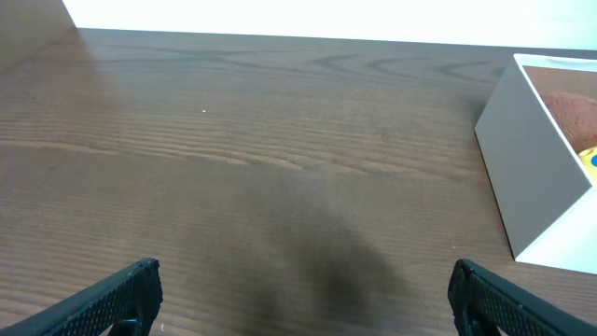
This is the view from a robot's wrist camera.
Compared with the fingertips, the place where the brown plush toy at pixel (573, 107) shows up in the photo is higher.
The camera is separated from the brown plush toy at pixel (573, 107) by 26.7cm.
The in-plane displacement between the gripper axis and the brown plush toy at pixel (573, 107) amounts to 24.3cm right and 0.3cm up.
